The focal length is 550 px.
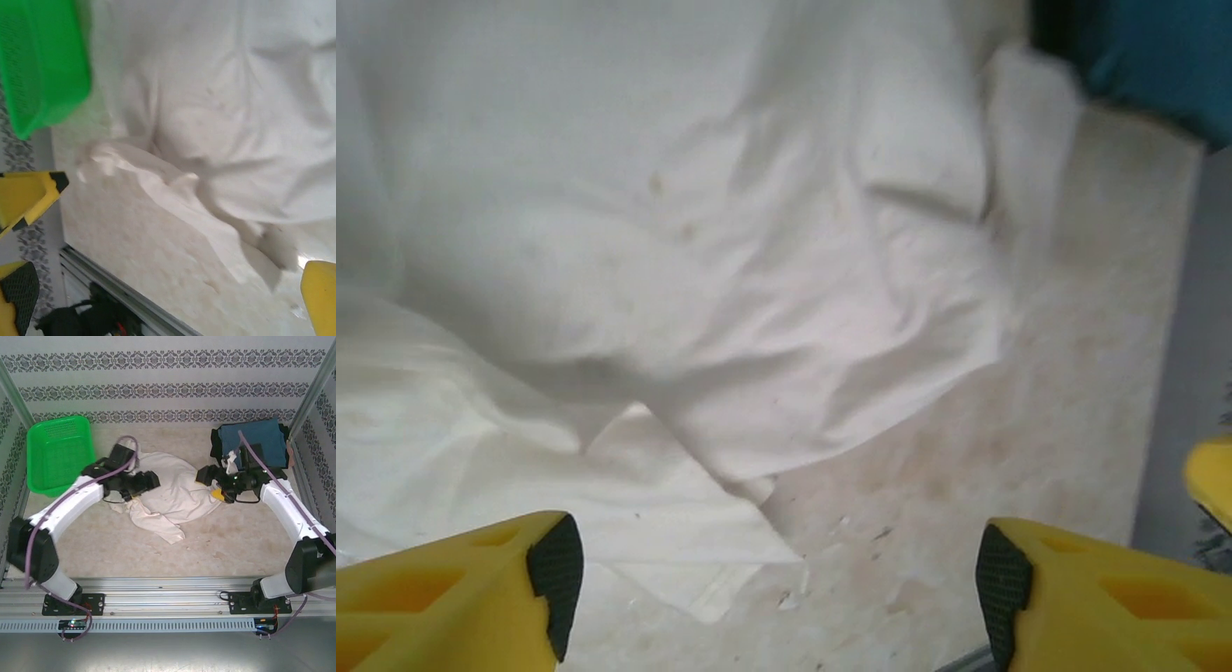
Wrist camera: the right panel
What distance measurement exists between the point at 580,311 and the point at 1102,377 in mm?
464

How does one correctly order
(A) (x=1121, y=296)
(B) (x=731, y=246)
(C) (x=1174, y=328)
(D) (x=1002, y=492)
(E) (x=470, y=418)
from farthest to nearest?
(C) (x=1174, y=328) > (A) (x=1121, y=296) > (D) (x=1002, y=492) > (B) (x=731, y=246) > (E) (x=470, y=418)

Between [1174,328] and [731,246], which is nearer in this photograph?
[731,246]

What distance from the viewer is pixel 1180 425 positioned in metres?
0.607

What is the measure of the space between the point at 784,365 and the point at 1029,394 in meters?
0.241

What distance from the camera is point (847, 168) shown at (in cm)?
29.4

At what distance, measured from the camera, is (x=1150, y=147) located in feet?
1.565

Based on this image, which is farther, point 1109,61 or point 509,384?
point 1109,61

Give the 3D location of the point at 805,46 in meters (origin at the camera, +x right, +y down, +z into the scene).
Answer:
(0.015, -0.144, 0.267)

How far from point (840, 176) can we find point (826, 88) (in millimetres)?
44

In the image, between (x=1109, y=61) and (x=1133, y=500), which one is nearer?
(x=1109, y=61)

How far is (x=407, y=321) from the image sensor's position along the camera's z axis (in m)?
0.195

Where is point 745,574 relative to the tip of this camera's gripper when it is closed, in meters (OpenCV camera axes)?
(-0.016, 0.091, 0.200)

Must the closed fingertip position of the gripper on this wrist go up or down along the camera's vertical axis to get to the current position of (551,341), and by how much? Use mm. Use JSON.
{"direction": "up", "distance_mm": 34}

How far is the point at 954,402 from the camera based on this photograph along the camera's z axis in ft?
1.238

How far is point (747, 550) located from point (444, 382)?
0.497 feet

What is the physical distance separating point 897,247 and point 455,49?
23.2 centimetres

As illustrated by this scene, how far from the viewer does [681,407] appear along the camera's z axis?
0.260 m

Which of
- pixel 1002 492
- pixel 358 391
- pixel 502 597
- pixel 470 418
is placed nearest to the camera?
pixel 502 597

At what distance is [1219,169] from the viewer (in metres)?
0.576

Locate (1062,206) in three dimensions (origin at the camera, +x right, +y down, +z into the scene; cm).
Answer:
(21.8, -10.2, 41.5)

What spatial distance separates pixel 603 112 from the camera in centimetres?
22.0

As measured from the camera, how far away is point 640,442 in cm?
22.6

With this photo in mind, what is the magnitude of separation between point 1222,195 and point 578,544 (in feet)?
2.383

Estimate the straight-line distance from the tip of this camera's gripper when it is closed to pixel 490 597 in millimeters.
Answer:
45

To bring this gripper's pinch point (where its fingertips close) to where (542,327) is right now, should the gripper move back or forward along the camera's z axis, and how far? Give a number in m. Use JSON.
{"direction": "forward", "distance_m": 0.127}

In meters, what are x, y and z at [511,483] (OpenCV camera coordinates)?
(-0.107, 0.058, 0.223)
